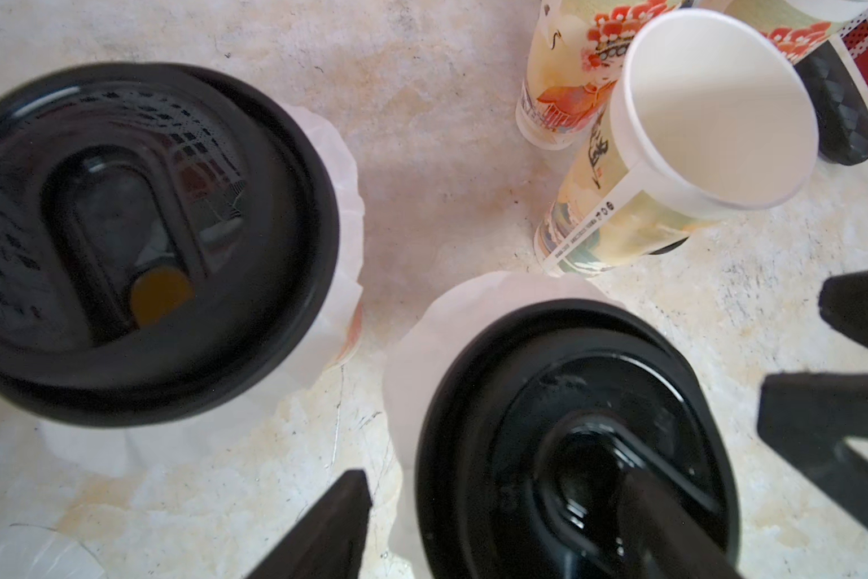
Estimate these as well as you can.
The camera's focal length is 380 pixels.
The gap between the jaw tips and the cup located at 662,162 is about 11.8cm.
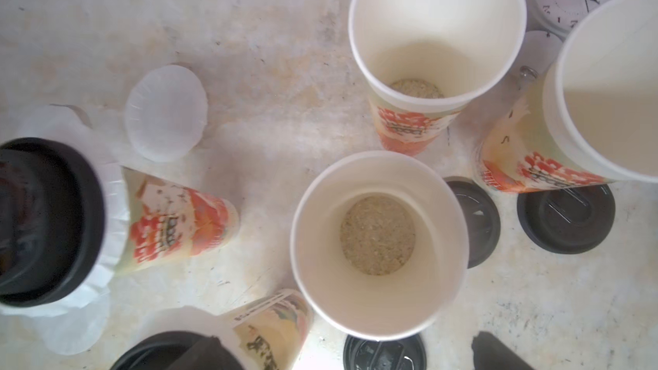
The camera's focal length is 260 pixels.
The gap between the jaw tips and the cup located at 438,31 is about 18.7cm.
